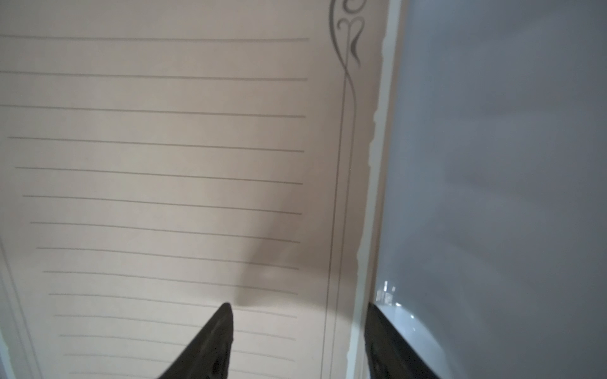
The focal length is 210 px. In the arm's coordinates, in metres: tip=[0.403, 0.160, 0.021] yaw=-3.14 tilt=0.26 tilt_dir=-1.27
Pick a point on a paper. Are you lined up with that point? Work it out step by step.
Paper: at (186, 117)
Spot straight below the gripper: (298, 305)
Offset right in the image: about -0.044 m
Offset up in the image: about 0.078 m
Image right, in the arm's axes = (cos(yaw), sin(yaw)) = (cos(-3.14), sin(-3.14)) = (-1.000, -0.002)
Image up, in the arm's axes = (-sin(yaw), cos(yaw)) = (0.002, -1.000)
Move = offset right * image right + offset up * image up = -0.044 * (-1.000, -0.002) + 0.078 * (0.002, -1.000) = (0.044, -0.078) m
Goal = tip + move = (0.403, 0.160) + (0.044, -0.078) = (0.447, 0.082) m
Length of the move = sqrt(0.044^2 + (-0.078)^2) = 0.090 m
Lined up (within 0.02 m)? 0.090 >= 0.02, so no
